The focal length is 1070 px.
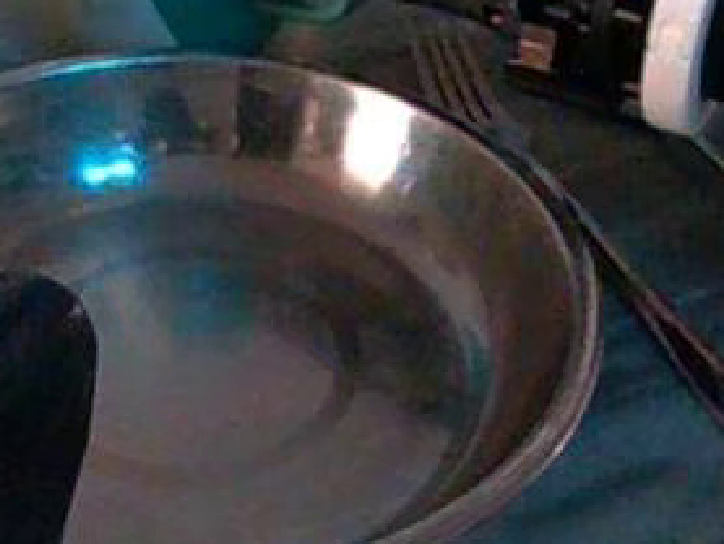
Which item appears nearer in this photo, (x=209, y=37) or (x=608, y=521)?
(x=608, y=521)

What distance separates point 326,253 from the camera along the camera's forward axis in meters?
0.246

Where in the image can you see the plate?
(175, 318)

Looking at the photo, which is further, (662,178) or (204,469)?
(662,178)

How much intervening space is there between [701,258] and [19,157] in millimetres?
165

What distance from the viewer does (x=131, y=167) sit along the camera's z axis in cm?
25.6

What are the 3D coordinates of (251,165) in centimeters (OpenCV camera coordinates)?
(-2.7, -2.6, 26.0)

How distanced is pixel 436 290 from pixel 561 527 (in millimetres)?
63

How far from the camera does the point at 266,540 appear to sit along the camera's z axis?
0.615ft

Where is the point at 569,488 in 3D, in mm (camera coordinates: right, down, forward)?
(40, 42, 205)

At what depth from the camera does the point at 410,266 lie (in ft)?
0.796

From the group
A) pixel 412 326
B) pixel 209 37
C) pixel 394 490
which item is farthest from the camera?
pixel 209 37

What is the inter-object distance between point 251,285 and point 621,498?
0.092 m

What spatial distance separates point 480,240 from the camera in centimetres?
23.8

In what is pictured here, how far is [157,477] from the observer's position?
197mm

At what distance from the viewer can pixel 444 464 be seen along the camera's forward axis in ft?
0.665

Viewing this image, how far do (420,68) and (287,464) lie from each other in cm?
15.4

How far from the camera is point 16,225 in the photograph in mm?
238
